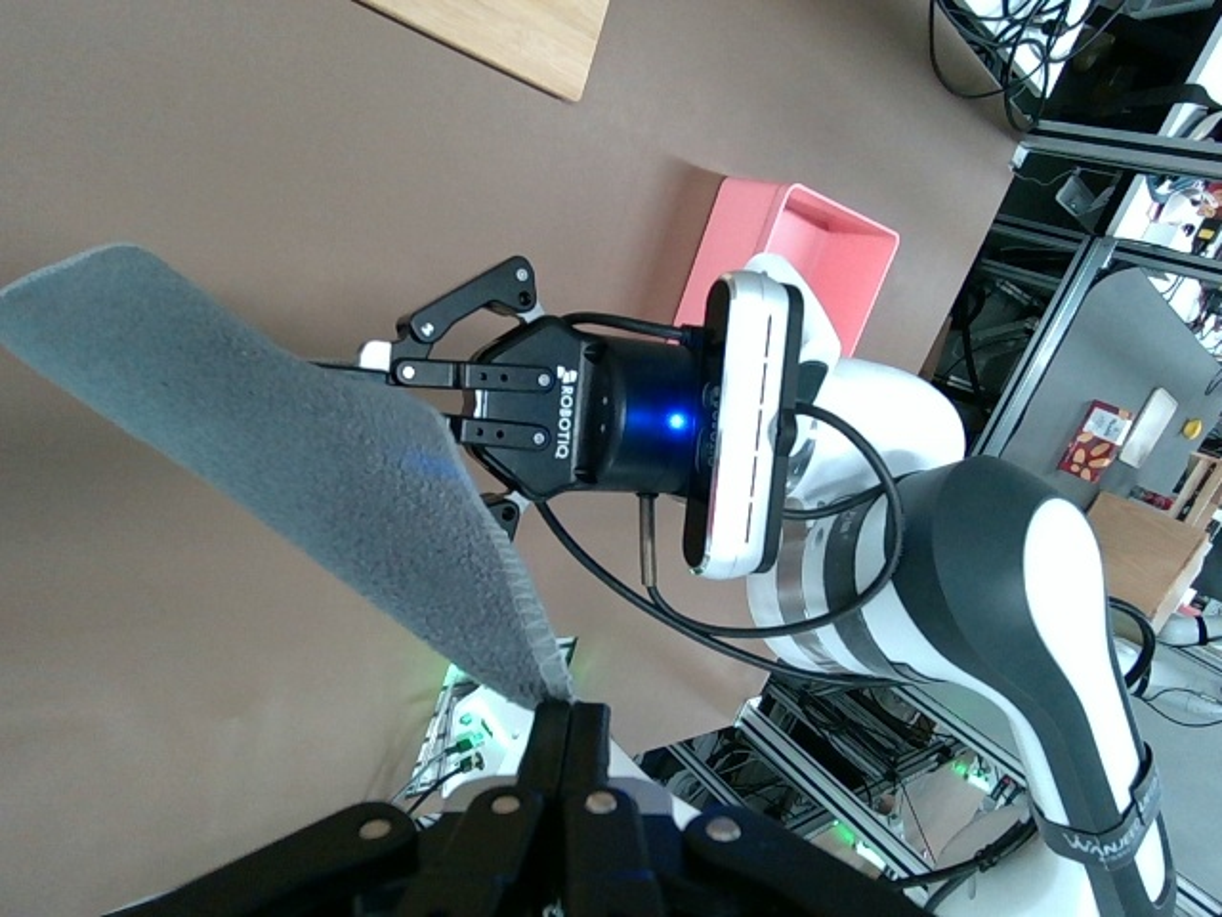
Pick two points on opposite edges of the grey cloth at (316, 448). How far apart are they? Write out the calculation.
Actual span ≈ 4.5 cm
Opposite edges: (264, 523), (364, 380)
Span in the image = √((364 − 264)² + (523 − 380)²) = 174 px
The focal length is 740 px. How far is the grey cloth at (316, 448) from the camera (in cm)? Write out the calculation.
Distance = focal length × actual span / span in the image = 740 × 4.5 / 174 = 19.1 cm
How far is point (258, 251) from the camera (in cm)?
57.4
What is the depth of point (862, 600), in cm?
34.9
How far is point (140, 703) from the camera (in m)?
0.68
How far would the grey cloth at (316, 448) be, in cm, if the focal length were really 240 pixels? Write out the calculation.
Distance = focal length × actual span / span in the image = 240 × 4.5 / 174 = 6.2 cm
